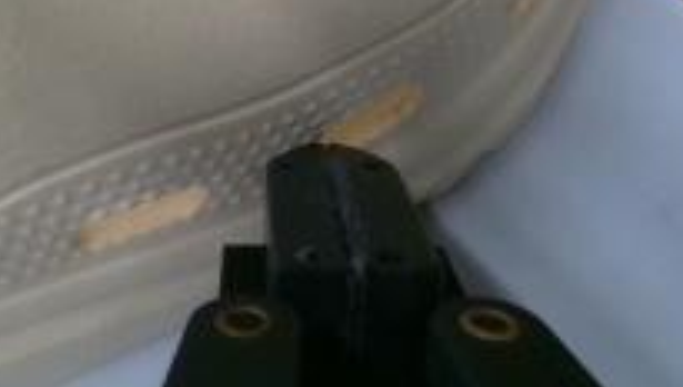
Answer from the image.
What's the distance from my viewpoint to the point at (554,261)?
13.5 centimetres
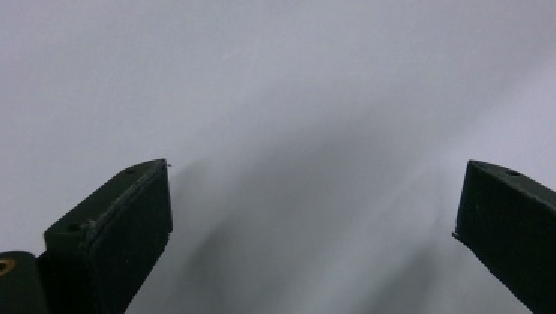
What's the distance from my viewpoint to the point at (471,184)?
8.6 centimetres
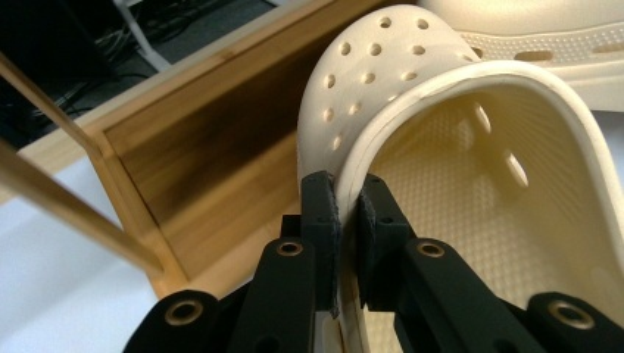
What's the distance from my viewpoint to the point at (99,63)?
149.9 centimetres
